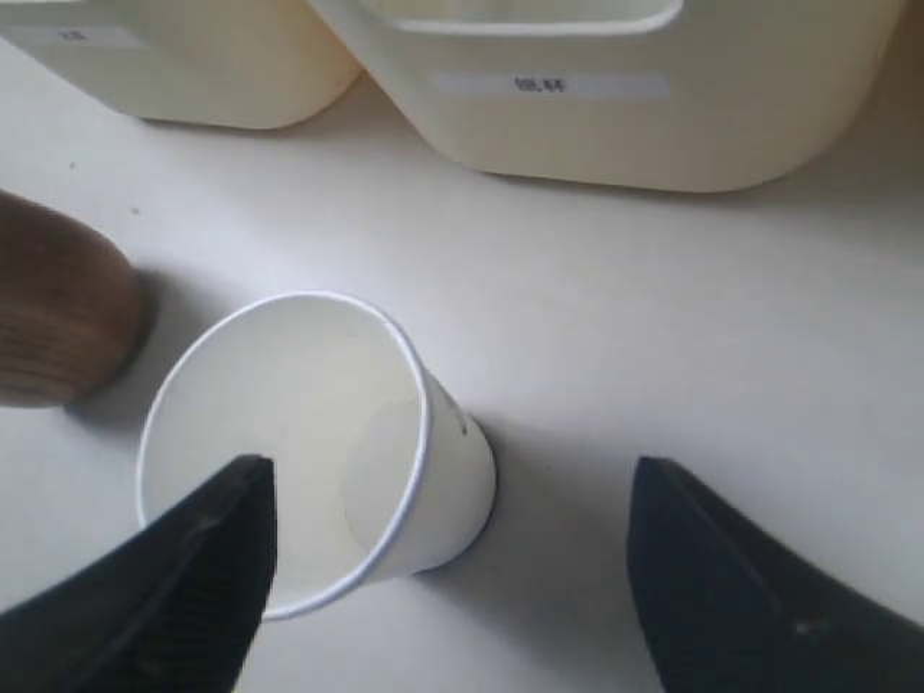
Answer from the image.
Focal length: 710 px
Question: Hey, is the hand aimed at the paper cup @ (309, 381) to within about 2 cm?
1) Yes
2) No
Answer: 2)

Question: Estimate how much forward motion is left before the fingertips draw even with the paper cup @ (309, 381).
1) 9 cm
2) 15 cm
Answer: 1)

